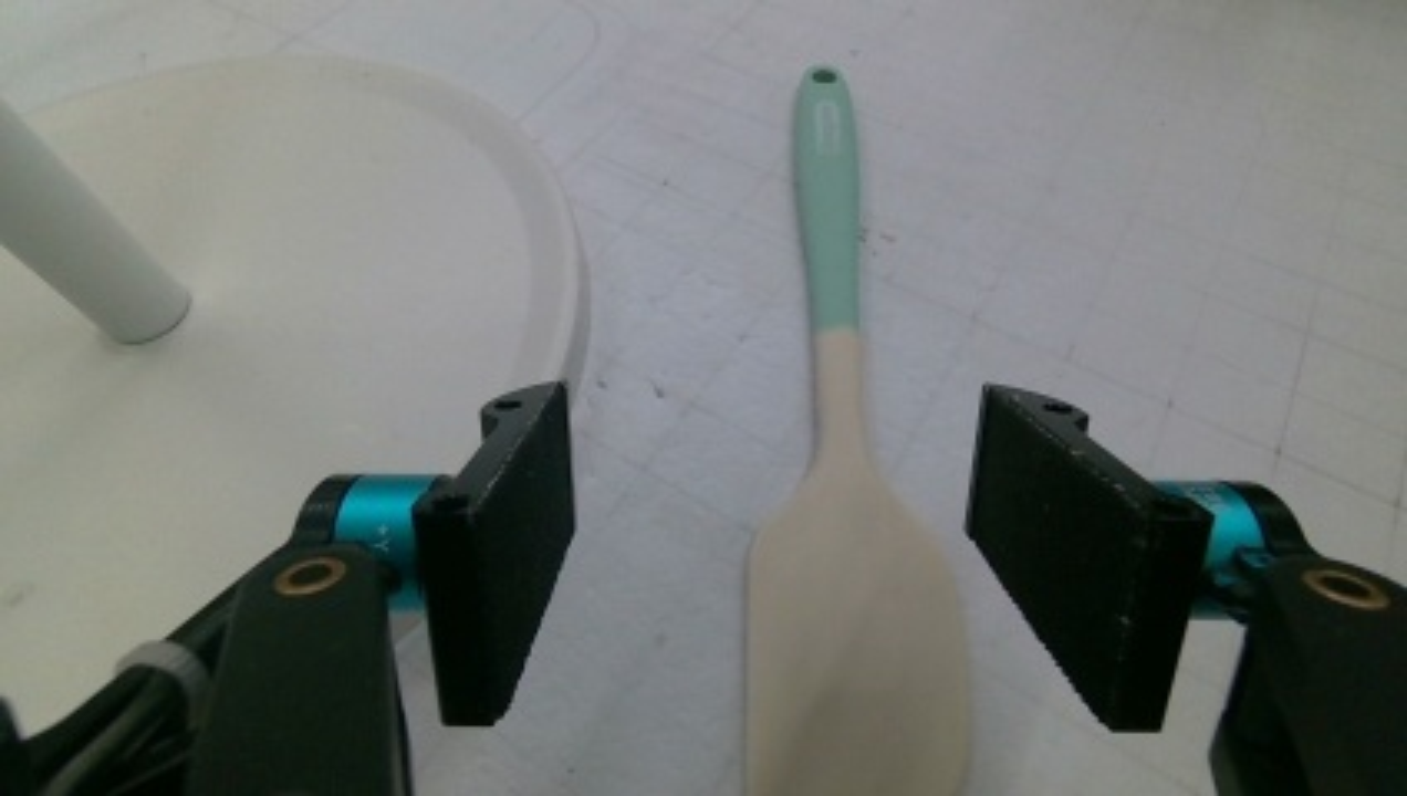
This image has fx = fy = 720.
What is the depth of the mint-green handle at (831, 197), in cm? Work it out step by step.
Actual size ≈ 1.6 cm
Edges: (797, 200), (857, 196)
Apparent size = √((857 - 797)² + (200 - 196)²) = 60 px
Depth = focal length × actual size / apparent size = 720 × 1.6 / 60 = 19.2 cm
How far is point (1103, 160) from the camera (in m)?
0.211
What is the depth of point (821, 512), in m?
0.152
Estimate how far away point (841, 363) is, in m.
0.171
